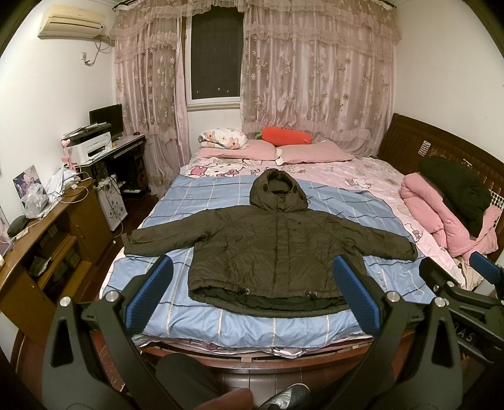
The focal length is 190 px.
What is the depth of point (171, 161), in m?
1.887
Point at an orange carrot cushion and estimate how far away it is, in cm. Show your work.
Position in the image: (288, 136)
Endpoints: (255, 134), (312, 141)
Size in the image = sqrt((312 - 255)**2 + (141 - 134)**2) = 57 px
True size ~ 55.0 cm
Depth = focal length * true size / size in the image = 190 * 55.0 / 57 = 183.3 cm
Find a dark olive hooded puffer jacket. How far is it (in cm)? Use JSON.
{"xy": [271, 240], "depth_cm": 73.1}
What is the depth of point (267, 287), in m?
0.530
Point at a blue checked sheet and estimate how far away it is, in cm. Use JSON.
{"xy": [239, 325], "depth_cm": 44.8}
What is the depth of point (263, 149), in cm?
161.9
